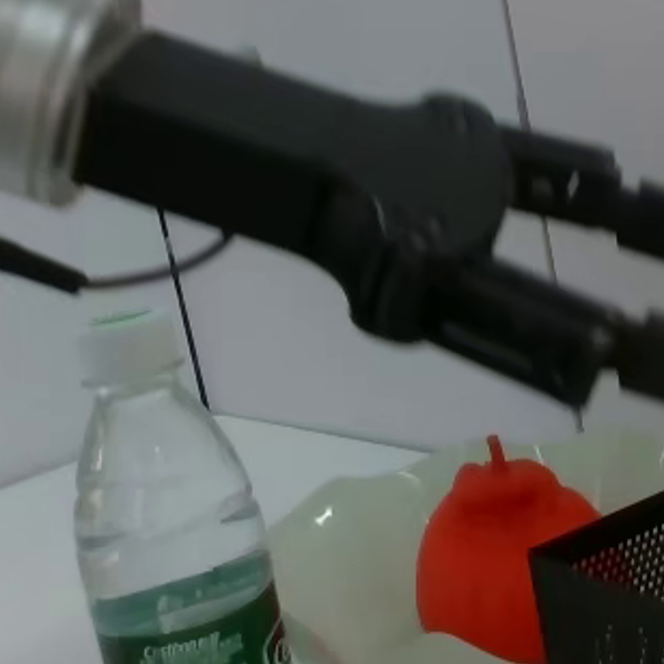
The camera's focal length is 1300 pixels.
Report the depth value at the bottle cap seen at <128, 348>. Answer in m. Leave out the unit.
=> 0.403
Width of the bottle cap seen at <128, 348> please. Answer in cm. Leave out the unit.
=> 2.1
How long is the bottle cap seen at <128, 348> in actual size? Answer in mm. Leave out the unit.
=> 30
